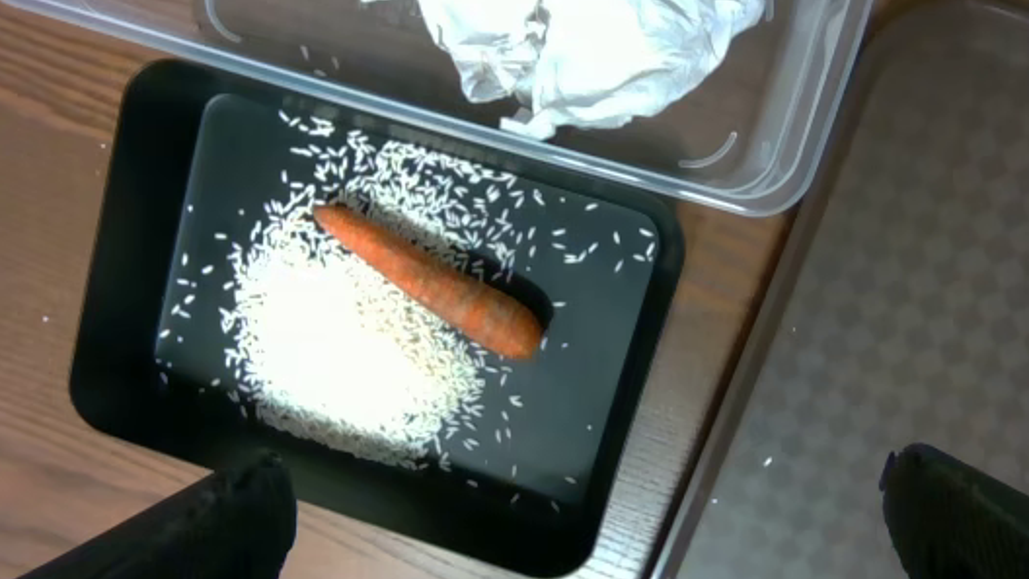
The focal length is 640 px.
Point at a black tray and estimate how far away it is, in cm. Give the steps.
Position in the image: (203, 139)
Endpoints: (97, 243), (638, 398)
Apparent span = √((638 − 97)² + (398 − 243)²) = 563 px
True span ≈ 27.9 cm
Depth = focal length × true span ÷ apparent span = 640 × 27.9 ÷ 563 = 31.7 cm
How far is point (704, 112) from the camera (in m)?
0.310
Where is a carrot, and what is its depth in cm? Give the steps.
Position in the image: (476, 308)
Endpoints: (318, 222), (538, 344)
Apparent span = √((538 − 318)² + (344 − 222)²) = 252 px
True span ≈ 12.7 cm
Depth = focal length × true span ÷ apparent span = 640 × 12.7 ÷ 252 = 32.3 cm
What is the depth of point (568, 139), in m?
0.315
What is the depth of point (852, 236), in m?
0.307
